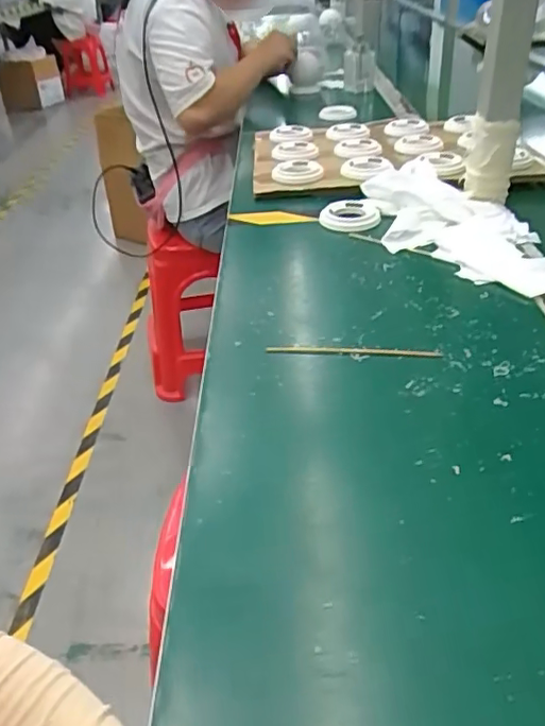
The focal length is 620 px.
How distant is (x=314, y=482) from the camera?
40.0 centimetres

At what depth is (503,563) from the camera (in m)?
0.342

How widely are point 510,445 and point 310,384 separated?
0.507 ft

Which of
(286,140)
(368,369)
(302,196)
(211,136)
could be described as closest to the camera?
(368,369)

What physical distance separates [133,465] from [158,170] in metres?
0.762

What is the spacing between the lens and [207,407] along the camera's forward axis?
0.475 metres

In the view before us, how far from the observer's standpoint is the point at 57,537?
1383mm

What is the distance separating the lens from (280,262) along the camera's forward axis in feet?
2.313

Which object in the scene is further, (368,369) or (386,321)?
(386,321)

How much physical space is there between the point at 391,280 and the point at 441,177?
0.323 m

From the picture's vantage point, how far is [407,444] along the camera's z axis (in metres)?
0.426

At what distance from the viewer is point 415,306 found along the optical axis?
598mm

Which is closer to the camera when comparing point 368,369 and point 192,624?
point 192,624

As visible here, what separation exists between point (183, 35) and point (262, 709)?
1.331m

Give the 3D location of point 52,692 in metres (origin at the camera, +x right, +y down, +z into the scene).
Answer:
(-0.089, 0.133, 0.247)

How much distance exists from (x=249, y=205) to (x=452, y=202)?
10.91 inches

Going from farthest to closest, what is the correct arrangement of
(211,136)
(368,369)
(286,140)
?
(211,136) → (286,140) → (368,369)

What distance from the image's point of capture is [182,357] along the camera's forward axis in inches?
70.35

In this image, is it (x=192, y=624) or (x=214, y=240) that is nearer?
(x=192, y=624)

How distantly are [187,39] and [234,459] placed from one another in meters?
1.167

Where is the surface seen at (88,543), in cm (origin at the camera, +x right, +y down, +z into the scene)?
(-41.7, 41.0, 139.0)

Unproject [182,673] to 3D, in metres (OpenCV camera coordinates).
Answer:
(-0.043, 0.147, 0.290)

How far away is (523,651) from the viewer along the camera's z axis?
29.7cm
